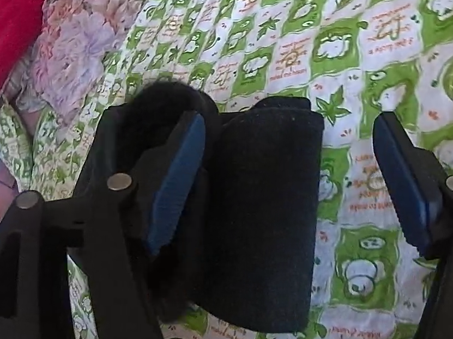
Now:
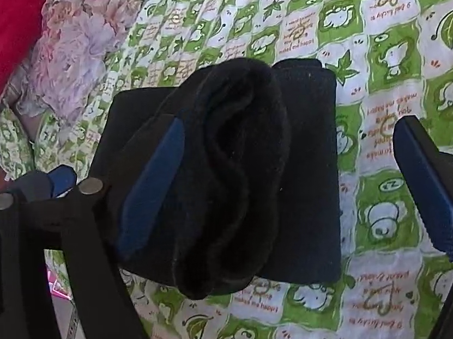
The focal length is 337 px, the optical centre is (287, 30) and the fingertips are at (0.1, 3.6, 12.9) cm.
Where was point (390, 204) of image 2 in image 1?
[369, 262]
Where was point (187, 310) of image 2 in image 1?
[166, 332]
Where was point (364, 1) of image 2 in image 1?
[362, 31]
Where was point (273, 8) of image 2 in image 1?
[268, 27]
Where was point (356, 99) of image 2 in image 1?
[345, 142]
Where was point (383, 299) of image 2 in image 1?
out of view
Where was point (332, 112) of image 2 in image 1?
[318, 153]
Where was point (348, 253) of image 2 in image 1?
[321, 303]
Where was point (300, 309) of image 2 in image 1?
out of view
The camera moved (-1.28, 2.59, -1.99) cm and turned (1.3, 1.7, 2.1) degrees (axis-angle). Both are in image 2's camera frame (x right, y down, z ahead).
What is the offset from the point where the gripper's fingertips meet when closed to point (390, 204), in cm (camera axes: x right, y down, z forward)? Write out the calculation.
Same point in image 1: (369, 262)
Lens distortion: too large to triangulate
Estimated depth ≈ 15.2 cm
Right of the camera ≈ 5.3 cm
Down from the camera ≈ 9.0 cm
From the fingertips = (right, down, depth) - fingertips = (5.3, 9.0, 15.2) - (0.1, 3.6, 12.9) = (5.2, 5.4, 2.3) cm
Is that point where the fingertips would close? no
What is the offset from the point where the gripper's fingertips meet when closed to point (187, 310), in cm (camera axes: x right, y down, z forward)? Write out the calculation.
Same point in image 1: (166, 332)
Lens distortion: too large to triangulate
Estimated depth ≈ 16.8 cm
Right of the camera ≈ -7.1 cm
Down from the camera ≈ 19.9 cm
From the fingertips = (right, down, depth) - fingertips = (-7.1, 19.9, 16.8) - (0.1, 3.6, 12.9) = (-7.2, 16.3, 3.9) cm
Is that point where the fingertips would close? no
